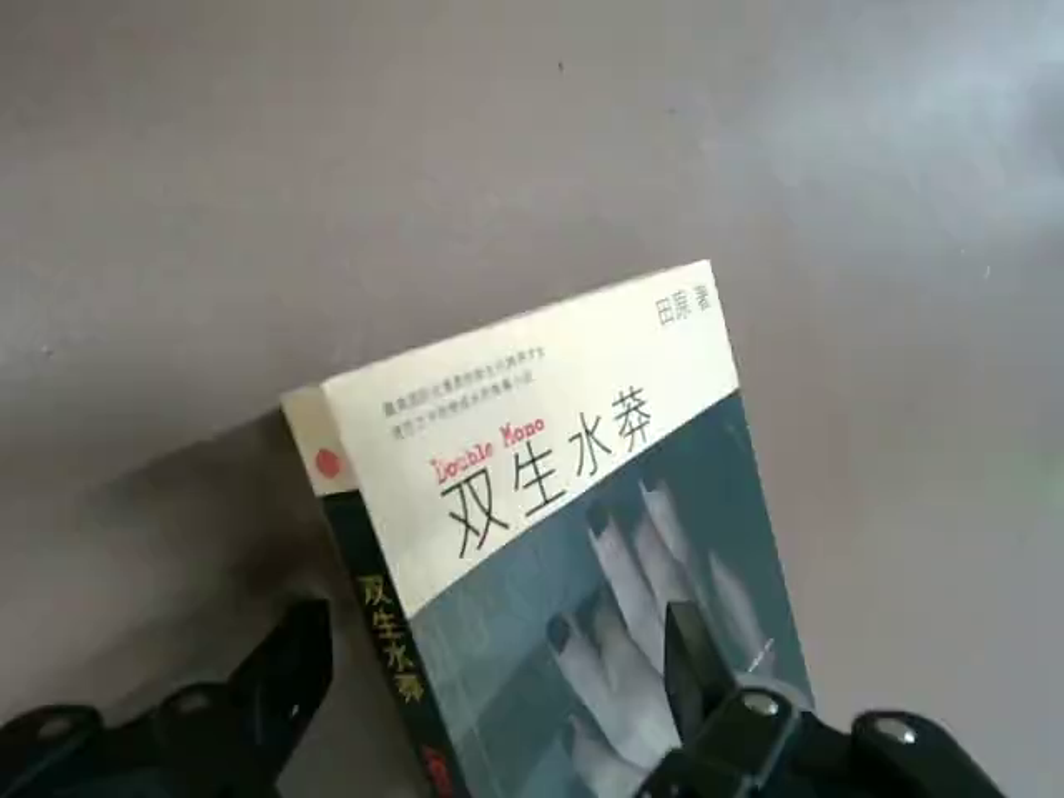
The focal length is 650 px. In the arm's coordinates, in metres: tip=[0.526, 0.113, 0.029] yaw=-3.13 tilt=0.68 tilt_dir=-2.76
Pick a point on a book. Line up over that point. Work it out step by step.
Book: at (566, 551)
Spot straight below the gripper: (500, 617)
Gap right in the image ≈ 0.019 m
Gap up in the image ≈ 0.015 m
Image right, in the arm's axes = (cos(yaw), sin(yaw)) = (cos(-3.13), sin(-3.13)) = (-1.000, -0.012)
Image up, in the arm's axes = (-sin(yaw), cos(yaw)) = (0.012, -1.000)
Move = gap right * image right + gap up * image up = 0.019 * (-1.000, -0.012) + 0.015 * (0.012, -1.000) = (-0.019, -0.015) m
Target = tip + move = (0.526, 0.113) + (-0.019, -0.015) = (0.507, 0.098) m
Distance to move = sqrt((-0.019)^2 + (-0.015)^2) = 0.024 m
Lined up before the move (within 0.02 m)? 0.024 >= 0.02, so no
